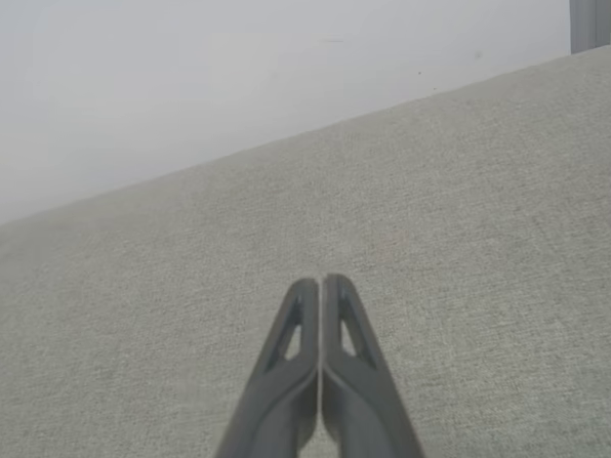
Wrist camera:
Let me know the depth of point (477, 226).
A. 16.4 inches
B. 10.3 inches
B. 10.3 inches
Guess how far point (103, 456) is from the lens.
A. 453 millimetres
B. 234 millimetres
B. 234 millimetres
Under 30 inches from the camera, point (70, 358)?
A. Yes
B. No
A. Yes
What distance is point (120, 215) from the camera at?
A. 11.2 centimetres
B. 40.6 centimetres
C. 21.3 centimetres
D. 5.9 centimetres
B. 40.6 centimetres
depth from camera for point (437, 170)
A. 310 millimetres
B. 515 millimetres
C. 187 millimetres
A. 310 millimetres
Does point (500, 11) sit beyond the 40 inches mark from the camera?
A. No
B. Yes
A. No
